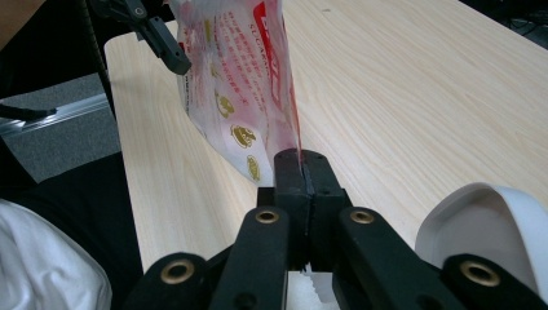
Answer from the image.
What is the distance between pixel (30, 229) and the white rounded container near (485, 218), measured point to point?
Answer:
41.6 centimetres
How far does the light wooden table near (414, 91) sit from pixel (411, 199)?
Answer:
16.3 centimetres
